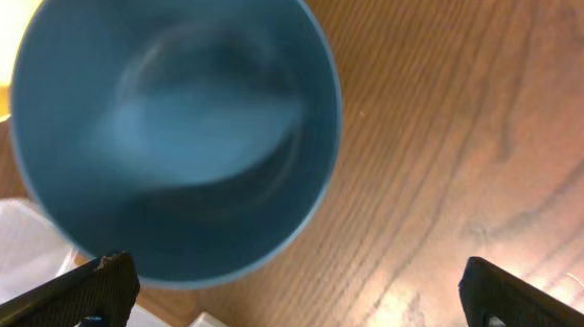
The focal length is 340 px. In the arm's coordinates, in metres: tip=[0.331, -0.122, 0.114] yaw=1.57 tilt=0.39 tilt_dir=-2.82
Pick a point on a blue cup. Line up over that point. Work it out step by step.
Blue cup: pixel (177, 95)
Going straight down, the gripper lands at: (320, 201)
Error right in the picture ≈ -0.095 m
Error up in the picture ≈ 0.069 m
Picture right, in the arm's axes = (cos(yaw), sin(yaw)) = (cos(1.57), sin(1.57)) = (0.001, 1.000)
Picture up, in the arm's axes = (-sin(yaw), cos(yaw)) = (-1.000, 0.001)
Move = error right * picture right + error up * picture up = -0.095 * (0.001, 1.000) + 0.069 * (-1.000, 0.001) = (-0.069, -0.095) m
Goal = tip + move = (0.331, -0.122) + (-0.069, -0.095) = (0.262, -0.217) m
Length of the move = sqrt((-0.069)^2 + (-0.095)^2) = 0.117 m
Lined up before the move (within 0.02 m)? 0.117 >= 0.02, so no
